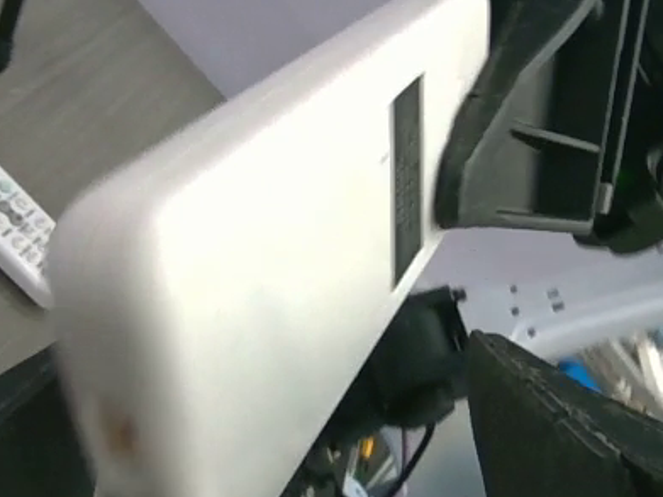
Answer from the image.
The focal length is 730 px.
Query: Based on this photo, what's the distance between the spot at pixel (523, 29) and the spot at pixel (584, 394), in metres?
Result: Close to 0.107 metres.
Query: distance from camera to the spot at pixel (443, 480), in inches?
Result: Its depth is about 27.6 inches.
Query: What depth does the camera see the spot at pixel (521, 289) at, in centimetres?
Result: Estimated at 53.0 centimetres.
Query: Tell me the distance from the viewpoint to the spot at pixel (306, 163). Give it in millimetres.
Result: I'd say 96 millimetres.
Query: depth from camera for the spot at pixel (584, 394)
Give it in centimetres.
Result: 10.5 centimetres or so.
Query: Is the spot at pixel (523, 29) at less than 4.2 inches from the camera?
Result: No.
